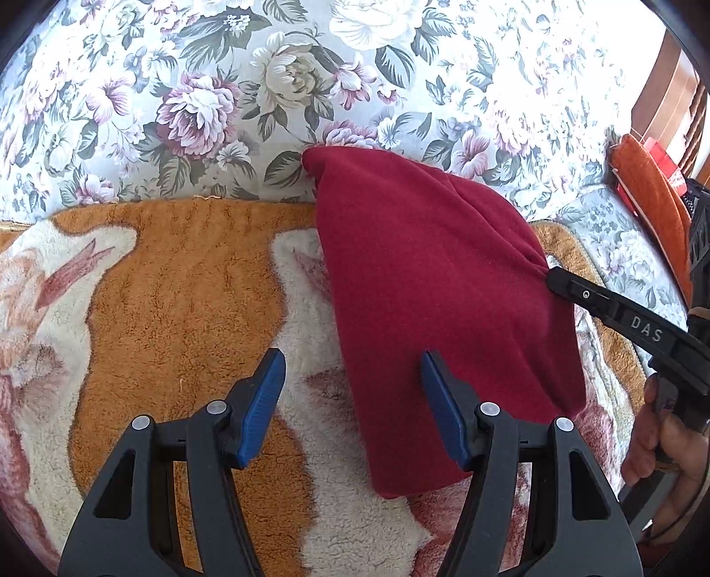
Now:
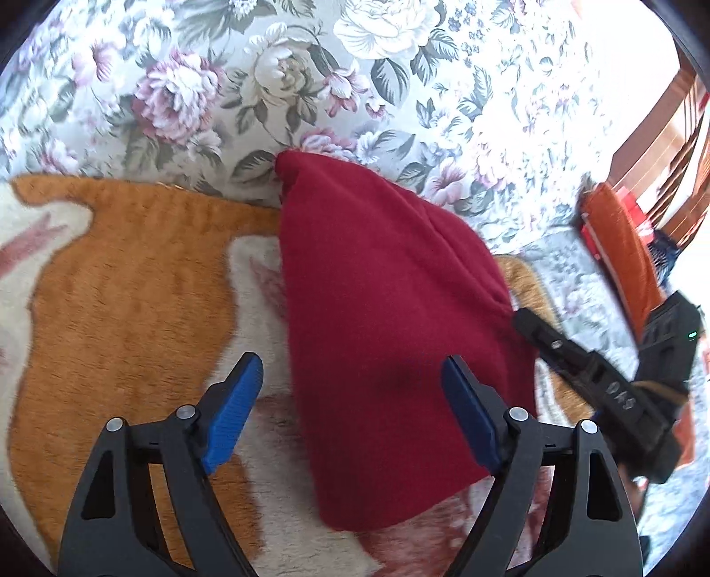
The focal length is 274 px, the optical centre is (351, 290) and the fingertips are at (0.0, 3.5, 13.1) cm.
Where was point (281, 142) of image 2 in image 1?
[305, 140]
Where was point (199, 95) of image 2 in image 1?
[219, 111]
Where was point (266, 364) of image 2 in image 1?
[318, 343]
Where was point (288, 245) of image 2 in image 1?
[325, 234]
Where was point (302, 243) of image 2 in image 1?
[337, 230]
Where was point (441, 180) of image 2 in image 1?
[465, 153]
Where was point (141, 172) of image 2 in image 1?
[178, 189]
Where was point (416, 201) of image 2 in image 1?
[442, 176]
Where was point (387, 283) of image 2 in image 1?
[421, 256]
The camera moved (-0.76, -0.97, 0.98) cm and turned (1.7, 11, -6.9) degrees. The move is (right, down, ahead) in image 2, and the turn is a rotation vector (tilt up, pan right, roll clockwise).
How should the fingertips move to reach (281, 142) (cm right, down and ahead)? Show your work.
In image 1: (305, 140)
Lens distortion: too large to triangulate
Estimated depth ≈ 21.2 cm
Right of the camera ≈ -6.2 cm
Down from the camera ≈ -13.2 cm
Offset = (right, down, depth) − fingertips = (-6.2, -13.2, 21.2) − (0.0, 3.5, 13.1) = (-6.2, -16.7, 8.1) cm
Between the fingers? no
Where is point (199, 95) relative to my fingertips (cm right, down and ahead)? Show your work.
In image 1: (219, 111)
Lens distortion: too large to triangulate
Estimated depth ≈ 15.6 cm
Right of the camera ≈ -12.5 cm
Down from the camera ≈ -16.0 cm
Offset = (right, down, depth) − fingertips = (-12.5, -16.0, 15.6) − (0.0, 3.5, 13.1) = (-12.5, -19.5, 2.5) cm
Between the fingers? no
